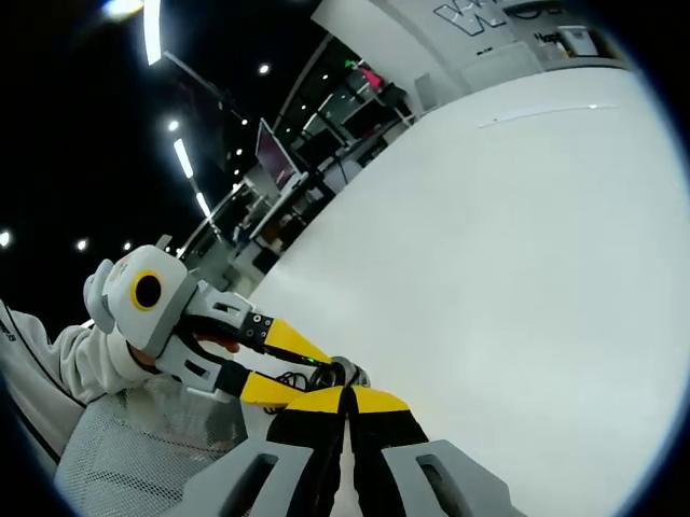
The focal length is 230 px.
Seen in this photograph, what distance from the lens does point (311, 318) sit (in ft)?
0.830

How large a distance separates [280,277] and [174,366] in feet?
1.151

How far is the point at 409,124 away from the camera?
1.949 m

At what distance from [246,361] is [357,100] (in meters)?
3.770

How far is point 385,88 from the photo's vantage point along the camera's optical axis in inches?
66.81

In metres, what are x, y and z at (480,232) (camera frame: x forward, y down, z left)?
(0.159, -0.034, -0.106)

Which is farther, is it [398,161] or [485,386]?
[398,161]

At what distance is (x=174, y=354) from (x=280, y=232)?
376.9 centimetres

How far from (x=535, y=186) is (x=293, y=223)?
144.70 inches

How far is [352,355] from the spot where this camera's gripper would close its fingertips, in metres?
0.042

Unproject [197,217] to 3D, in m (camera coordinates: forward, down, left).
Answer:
(4.203, -1.297, 3.371)

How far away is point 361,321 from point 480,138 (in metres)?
0.346

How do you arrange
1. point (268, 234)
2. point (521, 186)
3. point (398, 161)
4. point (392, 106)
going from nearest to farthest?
1. point (521, 186)
2. point (398, 161)
3. point (392, 106)
4. point (268, 234)

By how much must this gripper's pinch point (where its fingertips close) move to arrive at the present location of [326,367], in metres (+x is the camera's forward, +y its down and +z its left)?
(0.014, -0.001, 0.018)

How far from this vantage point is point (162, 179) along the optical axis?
7.770 ft

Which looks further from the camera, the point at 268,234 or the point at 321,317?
the point at 268,234

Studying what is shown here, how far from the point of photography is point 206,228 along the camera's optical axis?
4.225 metres

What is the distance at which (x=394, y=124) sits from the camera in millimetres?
1937

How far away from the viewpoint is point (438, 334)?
5.10 inches

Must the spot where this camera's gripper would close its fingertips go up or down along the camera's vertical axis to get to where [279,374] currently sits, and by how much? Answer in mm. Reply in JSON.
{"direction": "down", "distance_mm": 43}

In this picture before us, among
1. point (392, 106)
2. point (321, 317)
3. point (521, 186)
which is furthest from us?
point (392, 106)

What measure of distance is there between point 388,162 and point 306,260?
0.352m

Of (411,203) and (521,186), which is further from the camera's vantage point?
(411,203)

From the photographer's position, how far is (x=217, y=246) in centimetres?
429.1

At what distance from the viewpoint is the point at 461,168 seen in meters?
0.251

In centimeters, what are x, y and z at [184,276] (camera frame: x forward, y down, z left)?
(13.8, 0.1, 12.1)

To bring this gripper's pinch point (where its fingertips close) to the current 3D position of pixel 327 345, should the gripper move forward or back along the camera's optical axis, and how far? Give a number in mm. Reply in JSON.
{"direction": "forward", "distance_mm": 73}
